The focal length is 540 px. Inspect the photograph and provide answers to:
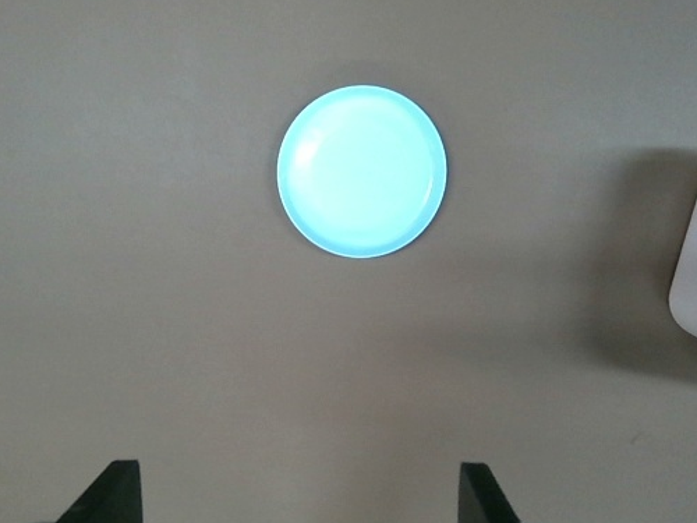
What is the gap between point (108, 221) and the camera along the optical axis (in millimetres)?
627

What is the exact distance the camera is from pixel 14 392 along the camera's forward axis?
0.66 m

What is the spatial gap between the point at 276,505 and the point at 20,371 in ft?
1.19

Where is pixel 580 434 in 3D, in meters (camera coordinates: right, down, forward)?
(0.281, 0.210, 0.651)

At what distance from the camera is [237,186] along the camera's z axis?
619 mm

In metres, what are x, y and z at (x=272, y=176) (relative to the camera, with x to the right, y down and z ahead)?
(-0.087, -0.096, 0.617)

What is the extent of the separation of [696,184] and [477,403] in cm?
34.7

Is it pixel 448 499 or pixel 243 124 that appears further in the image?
pixel 448 499

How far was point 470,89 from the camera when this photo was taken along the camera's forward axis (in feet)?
1.98

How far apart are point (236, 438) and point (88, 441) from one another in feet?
0.63

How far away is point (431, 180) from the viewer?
0.61m

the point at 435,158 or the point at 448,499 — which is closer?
the point at 435,158

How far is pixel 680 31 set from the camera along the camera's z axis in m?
0.59

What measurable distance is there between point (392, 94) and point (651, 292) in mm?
372

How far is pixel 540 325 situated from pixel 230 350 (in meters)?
0.37

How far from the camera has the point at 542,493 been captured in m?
0.66

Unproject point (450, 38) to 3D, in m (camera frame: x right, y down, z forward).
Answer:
(0.110, -0.240, 0.596)

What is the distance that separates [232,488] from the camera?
0.67 m

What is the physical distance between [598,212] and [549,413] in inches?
9.57

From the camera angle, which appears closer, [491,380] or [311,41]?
[311,41]

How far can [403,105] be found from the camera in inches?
23.36
